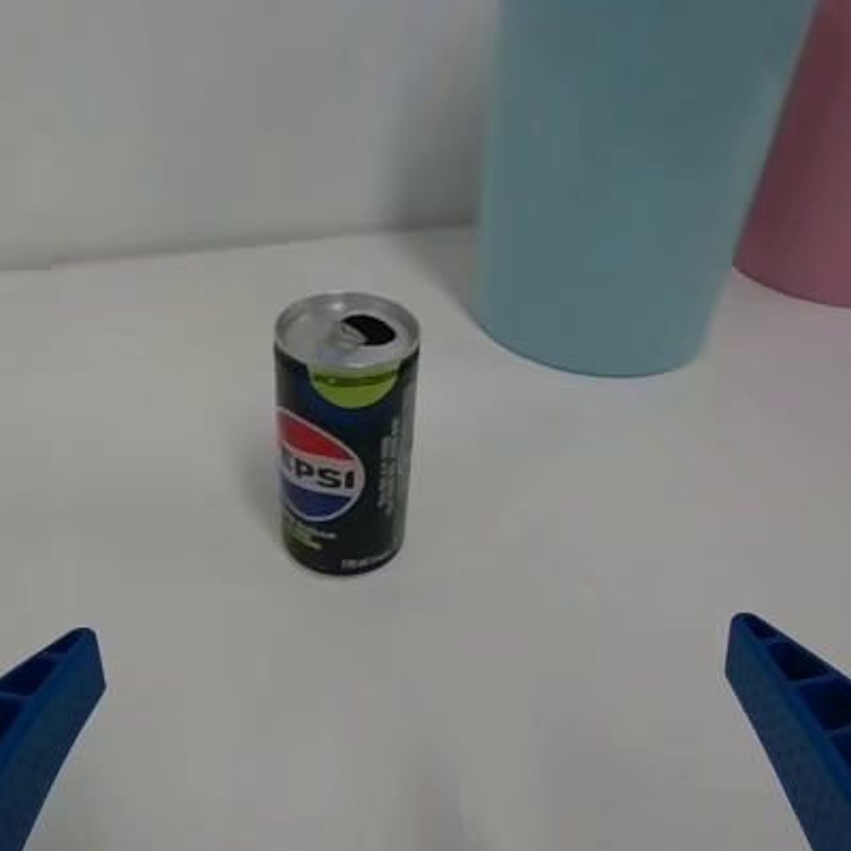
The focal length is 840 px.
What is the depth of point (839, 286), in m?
0.557
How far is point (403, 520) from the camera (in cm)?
34.5
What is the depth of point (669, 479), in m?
0.402
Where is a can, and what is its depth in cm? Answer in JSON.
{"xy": [345, 386], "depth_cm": 28.4}
